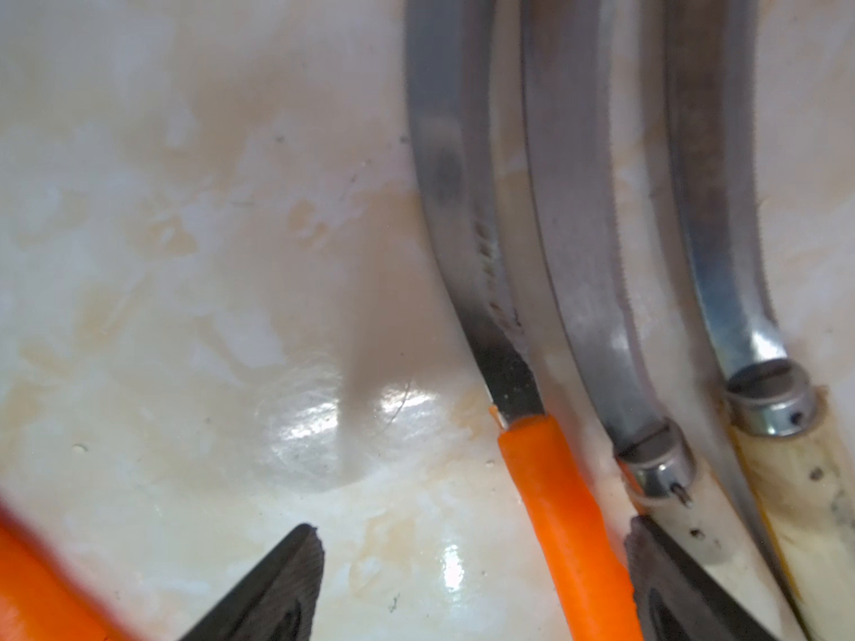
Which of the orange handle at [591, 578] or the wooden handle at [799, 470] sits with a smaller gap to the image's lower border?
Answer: The orange handle
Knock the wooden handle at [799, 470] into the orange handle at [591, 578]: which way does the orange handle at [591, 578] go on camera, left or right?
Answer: Left
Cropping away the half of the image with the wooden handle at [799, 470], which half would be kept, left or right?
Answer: Left
